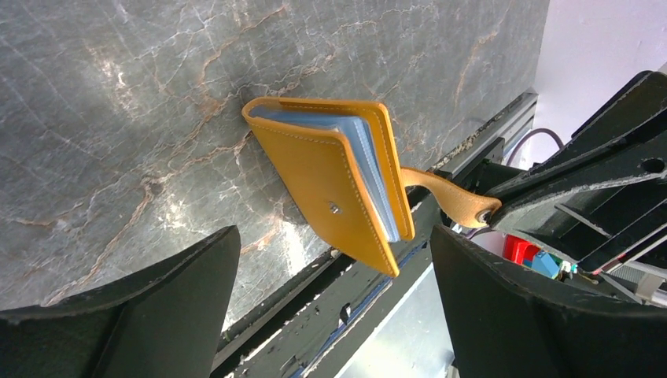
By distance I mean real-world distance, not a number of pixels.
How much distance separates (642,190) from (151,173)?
24.3 cm

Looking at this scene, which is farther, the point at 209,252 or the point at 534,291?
the point at 209,252

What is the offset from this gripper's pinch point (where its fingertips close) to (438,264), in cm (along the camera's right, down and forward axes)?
(4.1, 1.1, -1.4)

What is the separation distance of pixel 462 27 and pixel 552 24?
367mm

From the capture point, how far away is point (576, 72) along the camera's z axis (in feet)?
1.973

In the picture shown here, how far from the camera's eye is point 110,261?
149mm

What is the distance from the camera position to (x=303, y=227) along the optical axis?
0.792 ft

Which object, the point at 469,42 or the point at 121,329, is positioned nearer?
the point at 121,329

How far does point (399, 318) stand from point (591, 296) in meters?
0.377

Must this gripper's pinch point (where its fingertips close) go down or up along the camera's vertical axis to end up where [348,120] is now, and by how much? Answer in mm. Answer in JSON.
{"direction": "up", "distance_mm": 48}

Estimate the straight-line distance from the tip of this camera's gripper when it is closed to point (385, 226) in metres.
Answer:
0.036

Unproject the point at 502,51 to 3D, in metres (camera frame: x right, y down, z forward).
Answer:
(0.215, -0.183, 0.446)

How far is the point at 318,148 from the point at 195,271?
72 millimetres

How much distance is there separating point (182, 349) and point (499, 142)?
53.3 centimetres

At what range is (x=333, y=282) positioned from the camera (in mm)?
291

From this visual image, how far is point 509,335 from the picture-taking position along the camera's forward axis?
8.0 cm

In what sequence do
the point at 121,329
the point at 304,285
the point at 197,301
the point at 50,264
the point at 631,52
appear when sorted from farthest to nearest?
the point at 631,52
the point at 304,285
the point at 50,264
the point at 197,301
the point at 121,329

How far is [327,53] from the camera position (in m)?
0.212

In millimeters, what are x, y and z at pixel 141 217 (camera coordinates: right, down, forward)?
(-90, 12, 154)

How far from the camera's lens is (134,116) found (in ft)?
0.459

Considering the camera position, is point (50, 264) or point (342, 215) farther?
point (342, 215)

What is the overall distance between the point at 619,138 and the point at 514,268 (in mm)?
131

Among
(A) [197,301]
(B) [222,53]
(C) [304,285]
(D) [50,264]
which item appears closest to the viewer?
(A) [197,301]

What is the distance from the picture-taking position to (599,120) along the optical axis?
181 millimetres

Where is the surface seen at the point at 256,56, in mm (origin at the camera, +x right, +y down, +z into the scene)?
(-43, -69, 175)

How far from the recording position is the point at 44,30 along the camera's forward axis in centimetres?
11.3

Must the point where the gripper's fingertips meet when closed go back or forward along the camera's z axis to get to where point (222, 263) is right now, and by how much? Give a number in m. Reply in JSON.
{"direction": "back", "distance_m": 0.025}
